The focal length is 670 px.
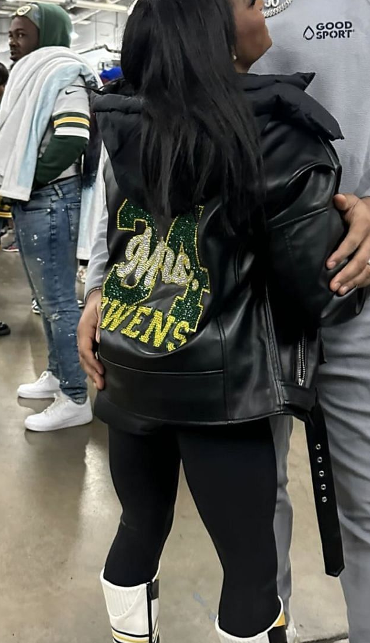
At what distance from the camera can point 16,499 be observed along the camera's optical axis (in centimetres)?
210

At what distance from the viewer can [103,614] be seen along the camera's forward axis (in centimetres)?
157

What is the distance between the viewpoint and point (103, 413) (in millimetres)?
973

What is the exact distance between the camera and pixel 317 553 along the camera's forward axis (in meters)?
1.82

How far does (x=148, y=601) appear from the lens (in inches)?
40.4

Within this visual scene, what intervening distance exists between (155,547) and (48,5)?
6.94 feet

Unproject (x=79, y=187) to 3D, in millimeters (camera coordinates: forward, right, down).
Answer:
(2473, -394, -504)

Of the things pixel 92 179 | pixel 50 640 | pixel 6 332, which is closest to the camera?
pixel 50 640

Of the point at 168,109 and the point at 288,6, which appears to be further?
the point at 288,6

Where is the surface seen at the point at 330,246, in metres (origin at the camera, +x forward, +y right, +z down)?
(0.80, 0.18, -0.09)

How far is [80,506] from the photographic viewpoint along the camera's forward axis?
2061 mm

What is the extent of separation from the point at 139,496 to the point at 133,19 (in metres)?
0.65

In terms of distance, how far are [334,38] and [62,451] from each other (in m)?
1.86

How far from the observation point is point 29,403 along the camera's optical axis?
293cm

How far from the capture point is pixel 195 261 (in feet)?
2.68

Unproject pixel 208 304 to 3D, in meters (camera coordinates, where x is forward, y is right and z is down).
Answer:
(0.81, 0.03, -0.02)

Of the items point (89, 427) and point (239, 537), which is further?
point (89, 427)

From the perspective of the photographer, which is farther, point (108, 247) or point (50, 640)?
point (50, 640)

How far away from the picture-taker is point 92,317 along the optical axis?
1.05 m

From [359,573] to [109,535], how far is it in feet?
3.18

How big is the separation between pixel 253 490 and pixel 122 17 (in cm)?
1313

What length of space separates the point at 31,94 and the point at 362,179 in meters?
1.62

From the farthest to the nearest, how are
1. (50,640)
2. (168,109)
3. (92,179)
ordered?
(92,179), (50,640), (168,109)
